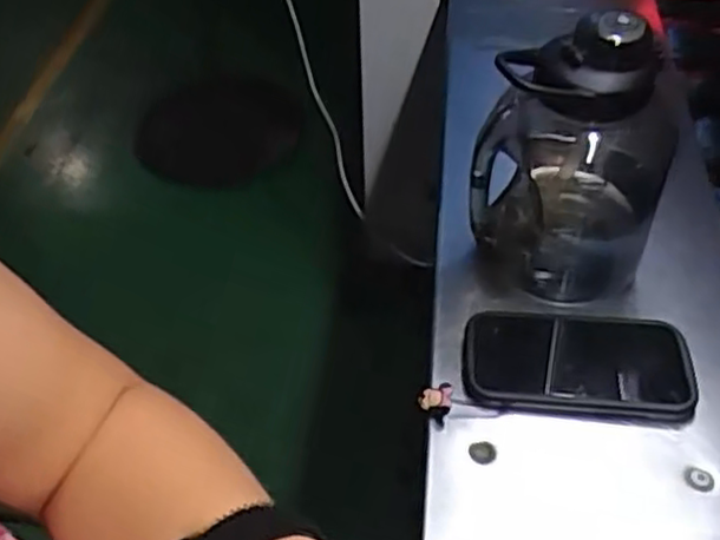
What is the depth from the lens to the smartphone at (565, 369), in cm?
58.1
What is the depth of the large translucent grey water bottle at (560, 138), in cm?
59.0
